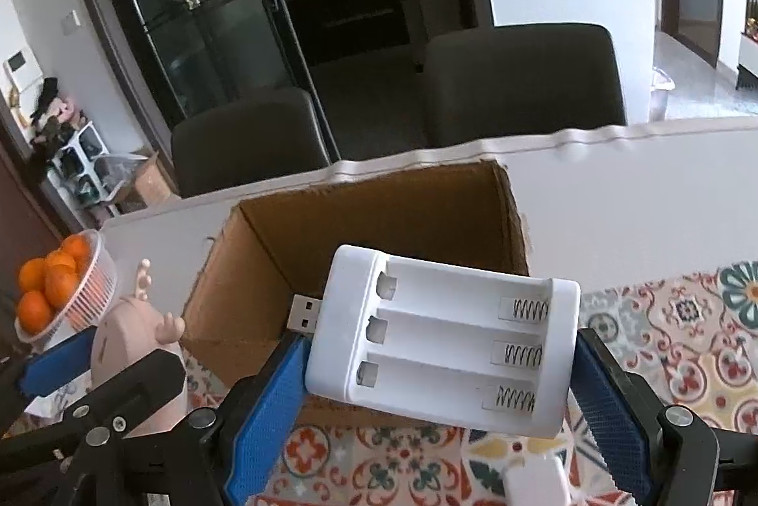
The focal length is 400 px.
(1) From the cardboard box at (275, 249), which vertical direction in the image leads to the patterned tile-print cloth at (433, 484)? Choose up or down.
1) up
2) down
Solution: 2) down
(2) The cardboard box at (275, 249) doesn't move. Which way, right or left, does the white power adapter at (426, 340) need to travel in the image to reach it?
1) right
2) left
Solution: 2) left
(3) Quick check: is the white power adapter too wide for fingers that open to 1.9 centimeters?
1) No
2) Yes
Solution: 2) Yes
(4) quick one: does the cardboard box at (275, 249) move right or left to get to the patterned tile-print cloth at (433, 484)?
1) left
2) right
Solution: 2) right
